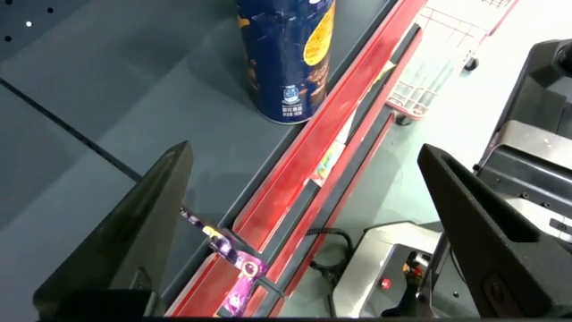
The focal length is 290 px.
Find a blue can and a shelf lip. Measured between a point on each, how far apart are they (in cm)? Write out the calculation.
Blue can: at (287, 26), depth ≈ 17.5 cm
Shelf lip: at (281, 188), depth ≈ 24.6 cm
Difference across the image ≈ 10.2 cm
Depth difference = 24.6 - 17.5 = 7.1 cm
Straight-line distance = sqrt(difference across the image^2 + depth difference^2) = sqrt(10.2^2 + 7.1^2) = 12.4 cm
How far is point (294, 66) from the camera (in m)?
0.204
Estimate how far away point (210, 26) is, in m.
0.316
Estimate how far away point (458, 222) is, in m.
0.101
